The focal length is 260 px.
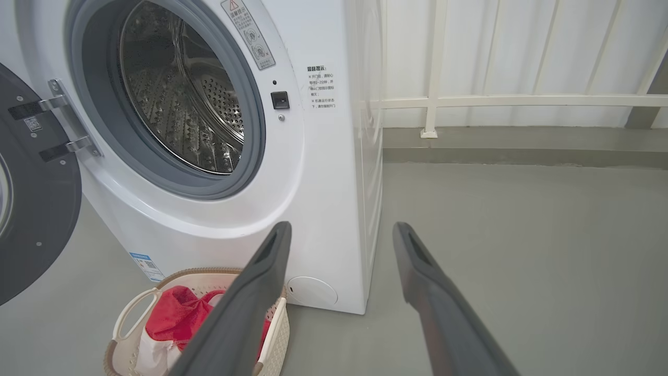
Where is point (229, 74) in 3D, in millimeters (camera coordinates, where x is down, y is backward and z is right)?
(-136, -307, -127)

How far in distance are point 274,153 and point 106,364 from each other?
0.41 metres

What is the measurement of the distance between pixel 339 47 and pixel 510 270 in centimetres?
58.1

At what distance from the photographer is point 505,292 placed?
509 mm

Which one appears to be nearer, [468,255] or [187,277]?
[187,277]

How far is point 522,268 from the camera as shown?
0.55 m

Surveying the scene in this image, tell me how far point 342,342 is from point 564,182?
84.7cm

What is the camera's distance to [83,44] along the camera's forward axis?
0.33 m

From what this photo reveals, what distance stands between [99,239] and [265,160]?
86.9 centimetres

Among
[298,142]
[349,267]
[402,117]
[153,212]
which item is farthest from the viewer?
[402,117]

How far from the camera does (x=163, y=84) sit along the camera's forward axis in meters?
0.58

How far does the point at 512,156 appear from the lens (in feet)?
2.96

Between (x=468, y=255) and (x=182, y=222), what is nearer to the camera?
(x=182, y=222)

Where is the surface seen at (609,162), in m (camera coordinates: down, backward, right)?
(-0.082, -0.824, 0.939)

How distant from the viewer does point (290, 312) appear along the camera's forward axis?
21.11 inches

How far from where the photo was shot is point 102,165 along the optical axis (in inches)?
17.87

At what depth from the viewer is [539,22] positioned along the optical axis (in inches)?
30.93

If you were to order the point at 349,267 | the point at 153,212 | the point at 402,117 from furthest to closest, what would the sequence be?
the point at 402,117 > the point at 153,212 > the point at 349,267

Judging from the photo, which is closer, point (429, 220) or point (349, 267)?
point (349, 267)

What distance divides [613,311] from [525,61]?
31.34 inches

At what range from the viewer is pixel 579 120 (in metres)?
0.95

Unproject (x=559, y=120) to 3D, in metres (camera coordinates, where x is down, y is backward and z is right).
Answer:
(-0.258, -0.969, 0.883)

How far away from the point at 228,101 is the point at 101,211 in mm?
369
